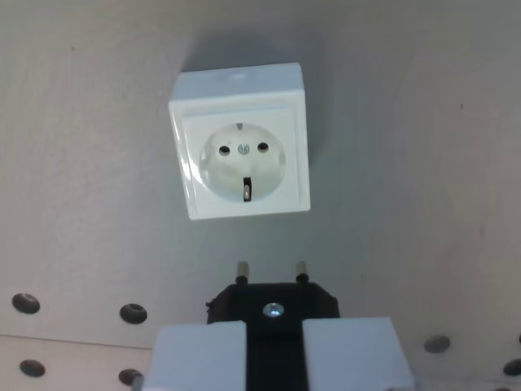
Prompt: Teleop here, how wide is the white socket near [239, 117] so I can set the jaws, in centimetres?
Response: 5.9

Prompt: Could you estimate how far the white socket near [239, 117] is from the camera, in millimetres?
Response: 216

